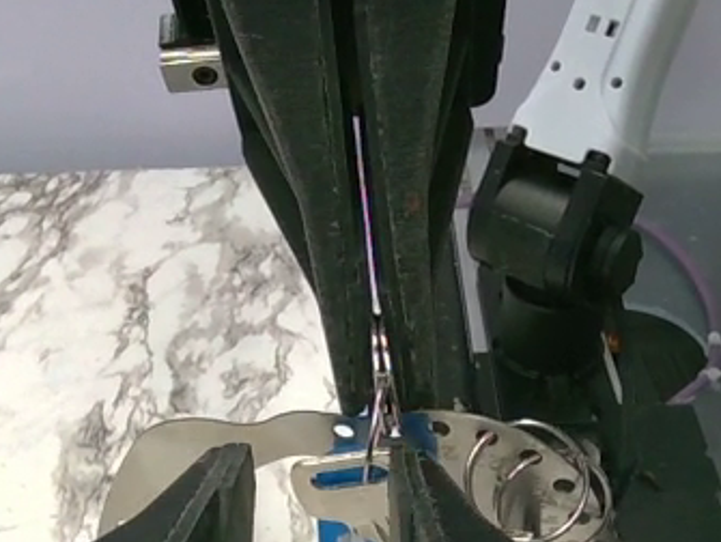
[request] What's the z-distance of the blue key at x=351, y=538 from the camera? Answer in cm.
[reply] approximately 17.4 cm
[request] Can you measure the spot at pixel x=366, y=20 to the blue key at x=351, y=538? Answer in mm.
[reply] approximately 102 mm
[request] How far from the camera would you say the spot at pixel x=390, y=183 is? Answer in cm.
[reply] approximately 14.8 cm
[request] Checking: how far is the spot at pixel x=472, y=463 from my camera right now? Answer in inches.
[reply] approximately 6.3 in
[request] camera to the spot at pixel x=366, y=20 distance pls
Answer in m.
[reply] approximately 0.144 m
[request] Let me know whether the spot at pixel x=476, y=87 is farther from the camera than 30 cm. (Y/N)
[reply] N
